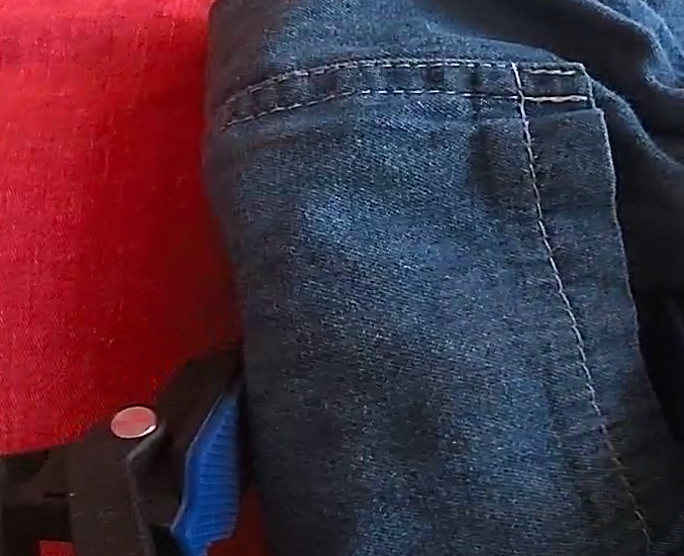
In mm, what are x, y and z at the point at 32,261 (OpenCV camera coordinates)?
(-68, 0, 125)

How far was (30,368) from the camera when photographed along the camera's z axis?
117 millimetres

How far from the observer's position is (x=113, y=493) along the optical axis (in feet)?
0.23

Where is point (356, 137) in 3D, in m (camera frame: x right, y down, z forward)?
(0.002, -0.022, 0.096)

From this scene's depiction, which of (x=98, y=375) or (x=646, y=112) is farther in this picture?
(x=98, y=375)

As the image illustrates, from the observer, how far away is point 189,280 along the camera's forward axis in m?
0.13

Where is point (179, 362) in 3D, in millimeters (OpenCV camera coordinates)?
(-33, 17, 121)

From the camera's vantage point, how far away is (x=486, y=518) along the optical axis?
78 mm

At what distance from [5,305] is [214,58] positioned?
6.9cm

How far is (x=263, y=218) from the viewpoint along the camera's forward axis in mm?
98

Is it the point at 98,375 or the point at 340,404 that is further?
the point at 98,375

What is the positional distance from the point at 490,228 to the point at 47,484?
7.5 centimetres

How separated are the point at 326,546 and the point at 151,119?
0.10 metres

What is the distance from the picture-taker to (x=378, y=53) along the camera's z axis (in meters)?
0.10

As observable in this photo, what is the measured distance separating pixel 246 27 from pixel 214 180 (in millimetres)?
31

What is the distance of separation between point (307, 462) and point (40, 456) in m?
0.04

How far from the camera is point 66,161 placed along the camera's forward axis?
13.4 cm

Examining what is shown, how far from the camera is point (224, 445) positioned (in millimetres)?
91

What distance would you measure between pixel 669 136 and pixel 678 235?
0.02 m

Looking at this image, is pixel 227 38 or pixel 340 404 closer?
pixel 340 404

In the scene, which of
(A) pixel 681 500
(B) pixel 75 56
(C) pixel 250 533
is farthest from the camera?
(B) pixel 75 56

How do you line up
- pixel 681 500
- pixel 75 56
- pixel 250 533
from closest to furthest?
pixel 681 500
pixel 250 533
pixel 75 56

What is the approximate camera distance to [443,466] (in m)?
0.08
